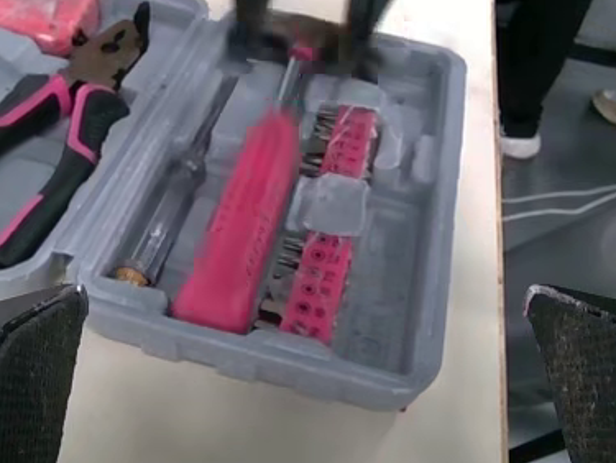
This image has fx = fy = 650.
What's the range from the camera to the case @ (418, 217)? It's roughly 10.1 in from the lens.
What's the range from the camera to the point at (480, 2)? It's roughly 16.3 in from the lens.
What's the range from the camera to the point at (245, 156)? It's roughly 10.1 in from the lens.
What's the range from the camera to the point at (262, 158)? It's roughly 10.0 in from the lens.
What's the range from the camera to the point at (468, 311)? It's roughly 9.4 in from the lens.
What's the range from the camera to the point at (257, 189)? It's roughly 9.5 in from the lens.
